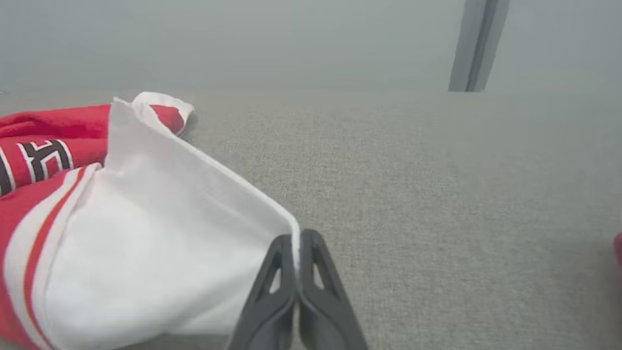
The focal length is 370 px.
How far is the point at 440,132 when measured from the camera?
0.311 m

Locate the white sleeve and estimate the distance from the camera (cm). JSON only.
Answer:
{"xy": [143, 263], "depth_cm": 13.0}

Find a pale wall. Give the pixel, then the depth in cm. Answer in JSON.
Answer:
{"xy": [225, 1], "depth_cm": 64.7}

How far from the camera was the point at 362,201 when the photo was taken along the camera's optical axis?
0.234 meters

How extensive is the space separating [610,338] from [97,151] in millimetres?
286

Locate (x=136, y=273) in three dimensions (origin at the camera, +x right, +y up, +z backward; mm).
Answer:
(-64, -36, -128)

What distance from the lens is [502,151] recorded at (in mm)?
284

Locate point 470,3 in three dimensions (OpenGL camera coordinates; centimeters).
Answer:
(24.4, 26.4, -60.9)

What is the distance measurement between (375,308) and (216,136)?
0.197 metres

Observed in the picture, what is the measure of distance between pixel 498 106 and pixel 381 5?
34.8cm

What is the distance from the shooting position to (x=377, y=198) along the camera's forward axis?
0.771ft

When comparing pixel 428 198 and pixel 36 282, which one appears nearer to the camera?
pixel 36 282

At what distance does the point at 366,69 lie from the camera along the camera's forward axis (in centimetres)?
68.6

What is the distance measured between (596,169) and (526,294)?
143 mm

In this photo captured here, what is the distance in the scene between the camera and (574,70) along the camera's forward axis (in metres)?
0.649

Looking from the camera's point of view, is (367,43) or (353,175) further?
(367,43)

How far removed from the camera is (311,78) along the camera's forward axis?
706 millimetres

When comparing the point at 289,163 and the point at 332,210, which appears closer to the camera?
the point at 332,210

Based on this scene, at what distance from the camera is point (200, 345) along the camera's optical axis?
155 millimetres
